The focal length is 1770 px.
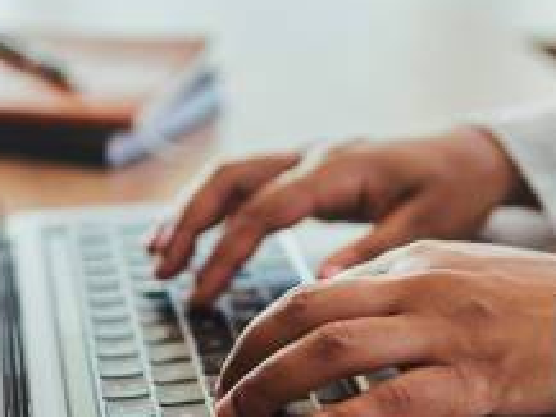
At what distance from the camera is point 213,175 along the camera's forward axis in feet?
3.41

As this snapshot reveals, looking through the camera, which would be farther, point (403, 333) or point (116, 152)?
point (116, 152)

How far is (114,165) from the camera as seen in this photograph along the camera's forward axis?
127 cm

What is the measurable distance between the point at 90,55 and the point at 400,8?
1.27 feet

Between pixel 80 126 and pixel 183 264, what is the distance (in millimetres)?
288

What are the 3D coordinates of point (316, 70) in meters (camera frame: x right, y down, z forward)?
(0.03, -0.12, 1.48)

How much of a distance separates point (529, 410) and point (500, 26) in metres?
0.89

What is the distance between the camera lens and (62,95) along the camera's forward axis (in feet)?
4.31

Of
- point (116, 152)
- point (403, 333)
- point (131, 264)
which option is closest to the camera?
point (403, 333)

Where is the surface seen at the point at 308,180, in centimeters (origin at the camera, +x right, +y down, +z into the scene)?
(2, -2, 103)

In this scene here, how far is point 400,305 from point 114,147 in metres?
0.52

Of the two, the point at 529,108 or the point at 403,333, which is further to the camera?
the point at 529,108

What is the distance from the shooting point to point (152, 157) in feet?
4.24

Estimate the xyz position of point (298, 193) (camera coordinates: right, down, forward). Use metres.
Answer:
(0.01, -0.01, 1.02)

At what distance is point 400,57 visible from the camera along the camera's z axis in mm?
1525

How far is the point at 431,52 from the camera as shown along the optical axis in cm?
154

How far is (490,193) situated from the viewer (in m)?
1.08

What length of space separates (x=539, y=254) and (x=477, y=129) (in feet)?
0.91

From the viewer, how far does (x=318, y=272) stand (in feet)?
3.25

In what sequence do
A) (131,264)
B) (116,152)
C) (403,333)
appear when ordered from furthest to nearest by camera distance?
1. (116,152)
2. (131,264)
3. (403,333)

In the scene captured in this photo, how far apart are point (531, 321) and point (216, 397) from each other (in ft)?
0.50

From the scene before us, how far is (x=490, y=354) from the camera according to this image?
774 millimetres

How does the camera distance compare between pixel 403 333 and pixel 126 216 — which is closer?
pixel 403 333
